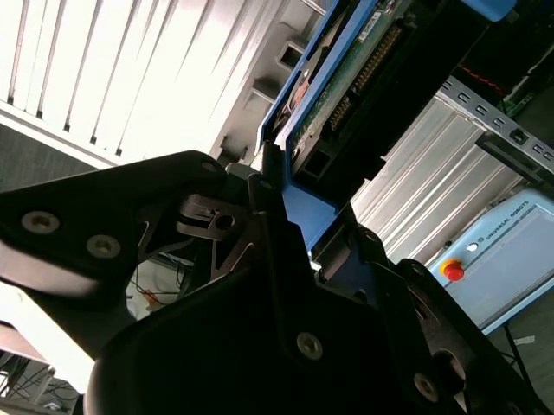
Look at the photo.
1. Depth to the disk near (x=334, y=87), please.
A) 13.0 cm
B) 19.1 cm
A) 13.0 cm
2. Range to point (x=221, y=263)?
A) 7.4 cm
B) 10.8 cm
B) 10.8 cm
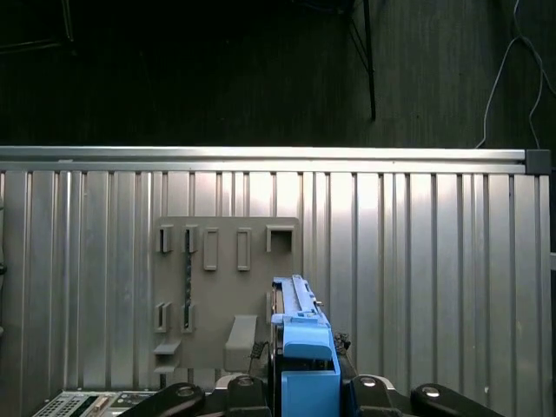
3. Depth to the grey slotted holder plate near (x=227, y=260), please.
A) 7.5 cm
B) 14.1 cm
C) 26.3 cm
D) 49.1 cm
D) 49.1 cm
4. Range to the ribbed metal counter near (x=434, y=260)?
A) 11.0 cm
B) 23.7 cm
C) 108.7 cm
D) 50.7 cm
D) 50.7 cm
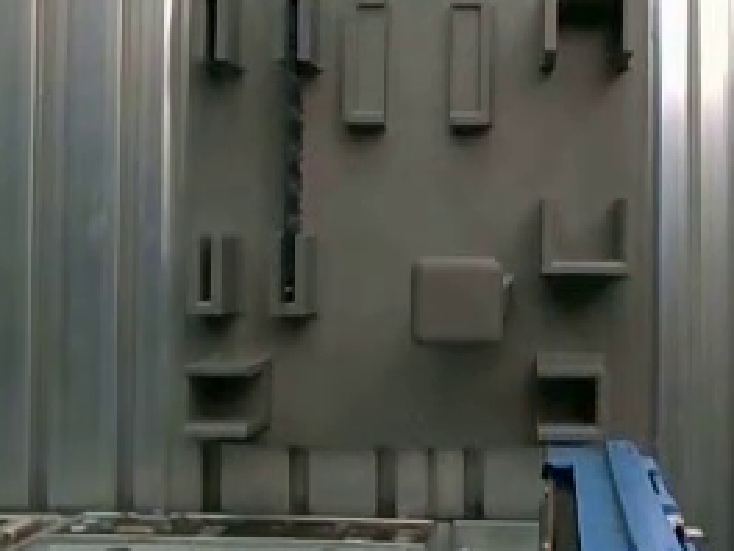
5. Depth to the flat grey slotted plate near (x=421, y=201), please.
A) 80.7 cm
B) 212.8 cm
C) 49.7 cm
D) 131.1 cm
C) 49.7 cm
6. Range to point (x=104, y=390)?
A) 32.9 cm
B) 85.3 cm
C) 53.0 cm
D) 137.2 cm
C) 53.0 cm
